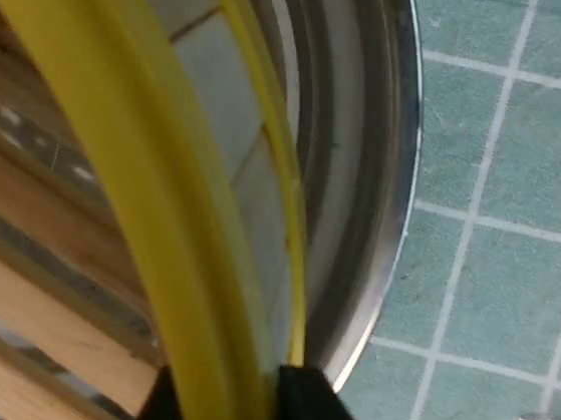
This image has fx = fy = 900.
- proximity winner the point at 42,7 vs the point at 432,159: the point at 42,7
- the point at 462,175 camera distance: 295 millimetres
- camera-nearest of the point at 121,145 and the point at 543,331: the point at 121,145
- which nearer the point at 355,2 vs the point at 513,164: the point at 355,2
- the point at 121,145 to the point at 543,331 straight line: 248 millimetres
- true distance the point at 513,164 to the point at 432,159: 25 millimetres
